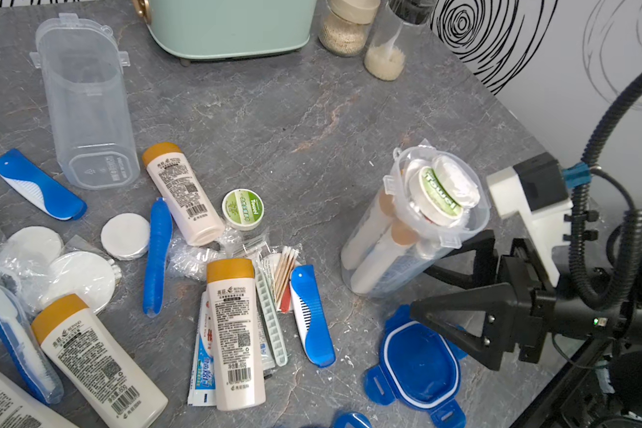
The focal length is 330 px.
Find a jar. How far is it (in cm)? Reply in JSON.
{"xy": [351, 0], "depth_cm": 47.7}
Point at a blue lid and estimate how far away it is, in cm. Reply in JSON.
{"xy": [416, 374], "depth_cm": 32.9}
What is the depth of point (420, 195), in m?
0.24
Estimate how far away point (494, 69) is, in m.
0.63
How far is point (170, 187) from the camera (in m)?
0.33
